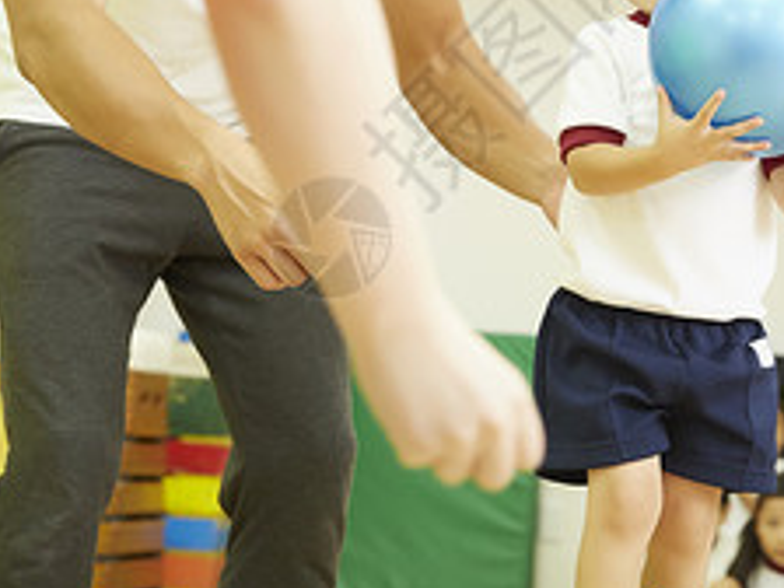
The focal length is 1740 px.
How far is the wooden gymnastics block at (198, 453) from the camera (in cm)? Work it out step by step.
Edges: (167, 454), (228, 456)
Real size: about 18.9 cm
Size in pixels = sqrt((228 - 167)^2 + (456 - 454)^2) = 61 px
Depth = focal length * real size / size in pixels = 1740 * 18.9 / 61 = 539.1 cm
